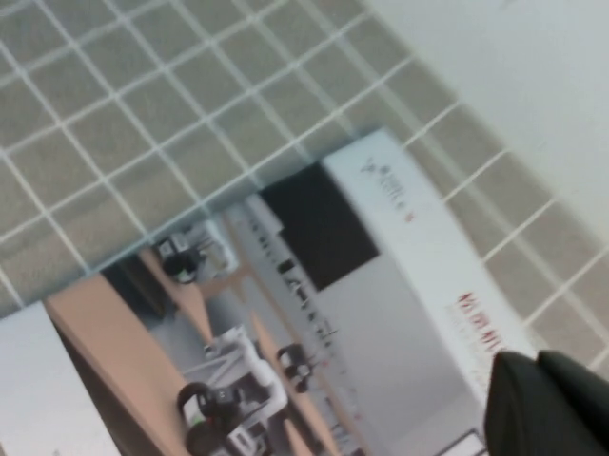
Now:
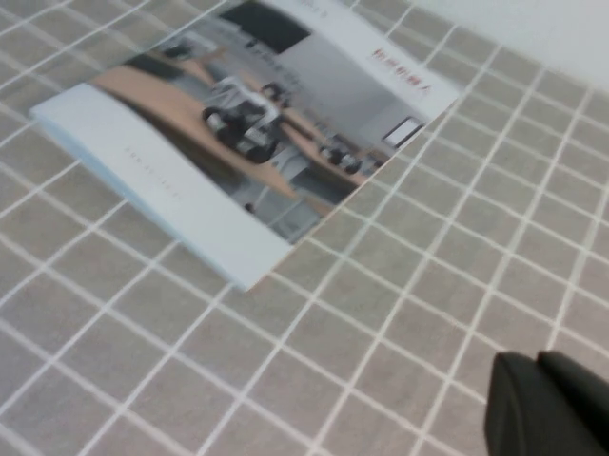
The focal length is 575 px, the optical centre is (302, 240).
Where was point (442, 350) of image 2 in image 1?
out of view
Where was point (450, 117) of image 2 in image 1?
hidden
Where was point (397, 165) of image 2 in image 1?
out of view
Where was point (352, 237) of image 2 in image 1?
out of view
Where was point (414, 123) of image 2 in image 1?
[478, 444]
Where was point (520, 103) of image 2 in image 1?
out of view
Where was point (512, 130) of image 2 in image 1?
out of view
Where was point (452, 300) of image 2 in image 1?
out of view
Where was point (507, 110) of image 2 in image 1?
out of view
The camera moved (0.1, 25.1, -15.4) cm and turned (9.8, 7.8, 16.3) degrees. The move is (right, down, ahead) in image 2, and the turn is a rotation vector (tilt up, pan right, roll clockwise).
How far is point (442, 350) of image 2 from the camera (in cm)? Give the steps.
Match in image 1: out of view, so can't triangulate
Estimated depth ≈ 36.7 cm
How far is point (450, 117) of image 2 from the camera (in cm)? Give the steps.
Match in image 1: hidden, so can't triangulate
Estimated depth ≈ 50.8 cm
